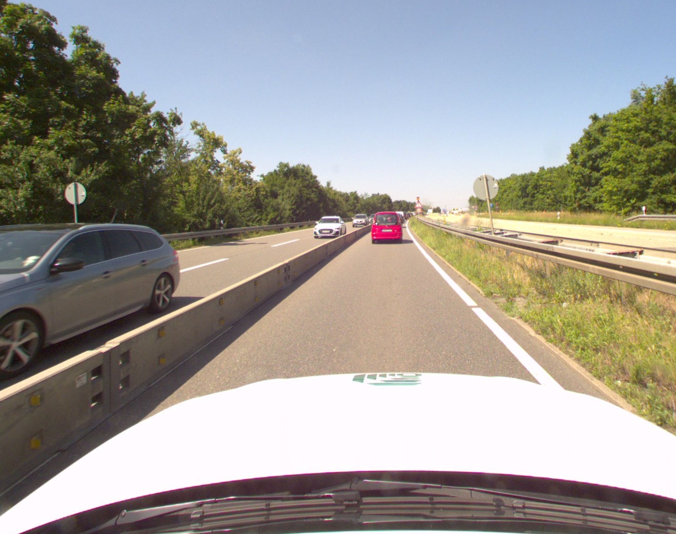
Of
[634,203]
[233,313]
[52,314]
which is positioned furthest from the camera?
[634,203]

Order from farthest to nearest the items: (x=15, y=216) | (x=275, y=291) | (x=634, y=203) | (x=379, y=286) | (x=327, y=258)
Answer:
(x=634, y=203) > (x=15, y=216) > (x=327, y=258) > (x=379, y=286) > (x=275, y=291)

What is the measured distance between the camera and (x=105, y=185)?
73.4 ft

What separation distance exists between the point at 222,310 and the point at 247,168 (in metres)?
44.5

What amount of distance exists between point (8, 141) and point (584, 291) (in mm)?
21767

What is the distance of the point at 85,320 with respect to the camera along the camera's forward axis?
220 inches

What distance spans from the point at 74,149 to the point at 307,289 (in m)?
16.2

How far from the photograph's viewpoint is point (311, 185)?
6124 cm

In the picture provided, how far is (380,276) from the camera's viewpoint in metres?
10.7

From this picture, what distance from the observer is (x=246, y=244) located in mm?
24114

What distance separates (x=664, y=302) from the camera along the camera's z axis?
4.66 meters

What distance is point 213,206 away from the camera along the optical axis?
3293cm

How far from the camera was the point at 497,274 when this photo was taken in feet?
28.2

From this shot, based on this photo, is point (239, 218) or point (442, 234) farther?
point (239, 218)

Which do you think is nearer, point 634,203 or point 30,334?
point 30,334

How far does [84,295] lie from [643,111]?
4130cm

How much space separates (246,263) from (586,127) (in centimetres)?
4231

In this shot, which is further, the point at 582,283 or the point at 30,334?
the point at 582,283

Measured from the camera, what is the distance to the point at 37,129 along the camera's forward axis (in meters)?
19.7

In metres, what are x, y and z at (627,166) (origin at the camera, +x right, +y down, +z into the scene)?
(23.35, -7.89, 31.39)

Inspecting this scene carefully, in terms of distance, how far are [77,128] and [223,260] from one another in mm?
11489

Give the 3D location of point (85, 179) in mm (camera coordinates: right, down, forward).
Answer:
(-10446, -3686, 18650)

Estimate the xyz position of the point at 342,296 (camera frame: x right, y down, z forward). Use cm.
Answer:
(11, 53, 809)
